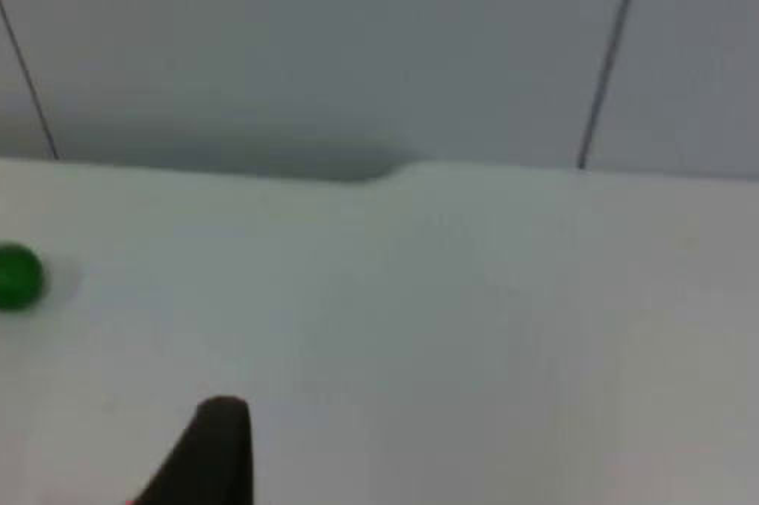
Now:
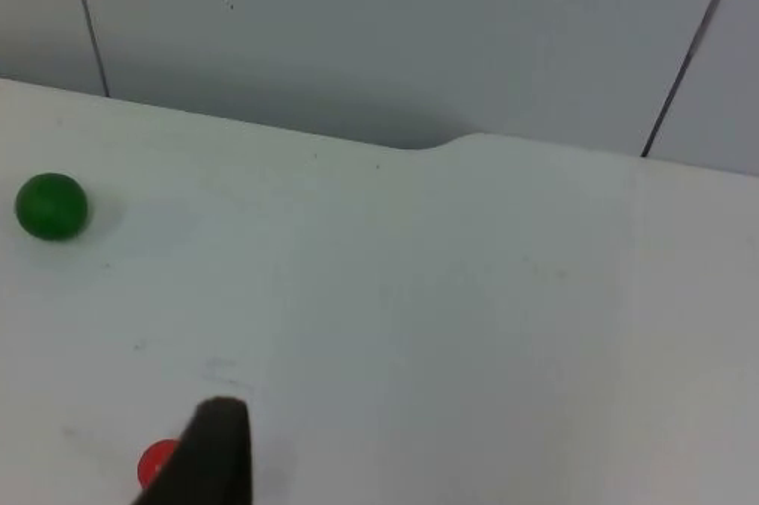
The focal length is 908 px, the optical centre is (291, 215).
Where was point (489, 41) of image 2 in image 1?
[417, 72]
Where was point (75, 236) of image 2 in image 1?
[34, 305]
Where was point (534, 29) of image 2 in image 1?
[458, 57]
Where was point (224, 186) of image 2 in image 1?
[178, 237]
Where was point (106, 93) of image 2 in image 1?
[54, 159]
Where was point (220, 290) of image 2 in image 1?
[182, 341]
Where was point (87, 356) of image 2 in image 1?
[55, 421]
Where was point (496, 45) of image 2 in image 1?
[425, 76]
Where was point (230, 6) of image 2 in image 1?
[166, 63]
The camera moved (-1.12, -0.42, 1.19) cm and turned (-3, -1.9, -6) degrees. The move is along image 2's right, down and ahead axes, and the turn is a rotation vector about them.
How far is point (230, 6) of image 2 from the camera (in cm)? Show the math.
In image 1: (166, 63)
Lens distortion: small
Without the rotation = (166, 63) rotated by (3, 1.9, 6) degrees = (215, 4)
Shift in x = 215 − 230 = -15 px
Pixels from centre = 215 − 291 = -76 px
Depth = (focal length × move right − pixels from centre × move ahead) ÷ shift = (908 × (-1.12) − (-76) × 1.19) ÷ (-15) = (-1016.96 − (-90.44)) ÷ (-15) = -926.52 ÷ (-15) = 61.8 cm
